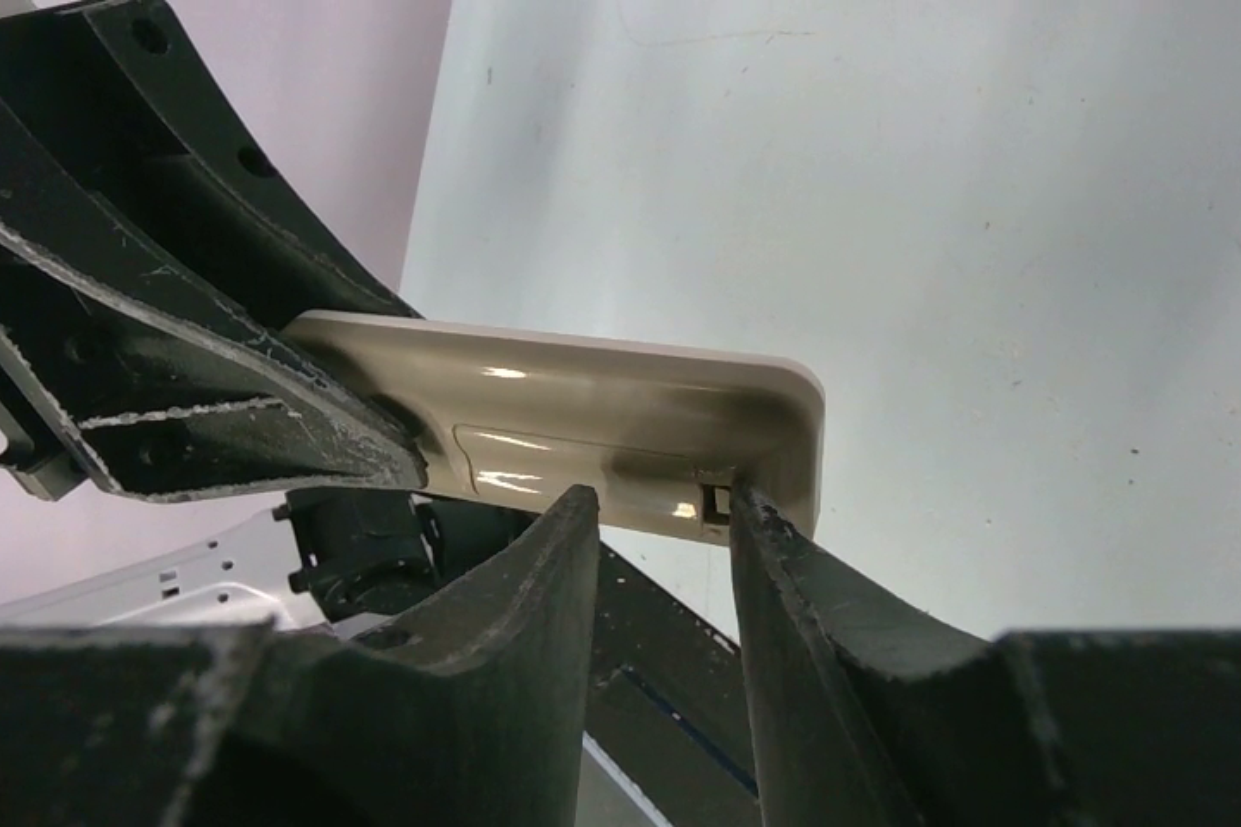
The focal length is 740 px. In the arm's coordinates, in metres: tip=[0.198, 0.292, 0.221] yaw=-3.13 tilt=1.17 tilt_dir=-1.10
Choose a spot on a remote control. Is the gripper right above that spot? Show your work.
Remote control: at (619, 421)
Where the gripper would land: (690, 500)
Offset right in the image: about -0.007 m
Offset up in the image: about 0.016 m
Image right, in the arm's axes = (cos(yaw), sin(yaw)) = (cos(-3.13), sin(-3.13)) = (-1.000, -0.012)
Image up, in the arm's axes = (-sin(yaw), cos(yaw)) = (0.012, -1.000)
Move = offset right * image right + offset up * image up = -0.007 * (-1.000, -0.012) + 0.016 * (0.012, -1.000) = (0.007, -0.016) m
Goal = tip + move = (0.198, 0.292) + (0.007, -0.016) = (0.205, 0.276) m
Distance to move = sqrt(0.007^2 + (-0.016)^2) = 0.017 m
Lined up (within 0.02 m)? 0.017 < 0.02, so yes
